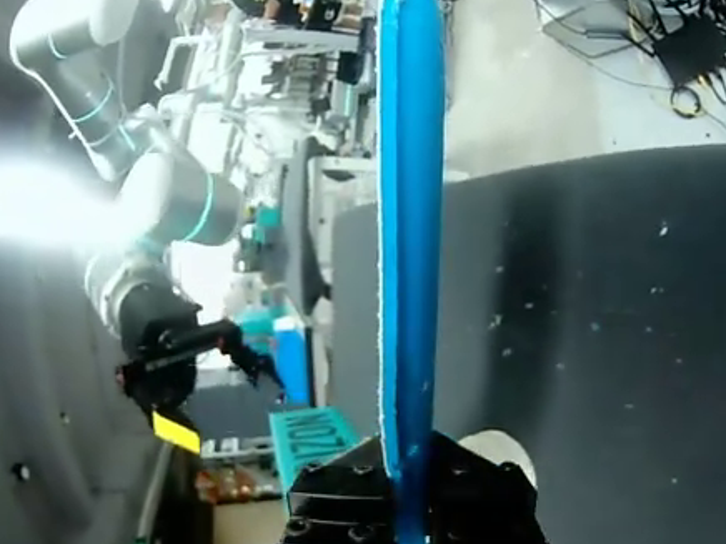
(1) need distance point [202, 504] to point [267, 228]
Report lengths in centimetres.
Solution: 343.2 centimetres
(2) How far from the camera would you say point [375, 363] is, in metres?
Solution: 0.501 metres
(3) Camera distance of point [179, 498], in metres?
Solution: 3.274 metres
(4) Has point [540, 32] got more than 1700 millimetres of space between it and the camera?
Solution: no
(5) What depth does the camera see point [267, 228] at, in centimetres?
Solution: 224.0 centimetres
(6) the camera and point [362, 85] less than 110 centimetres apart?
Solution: no
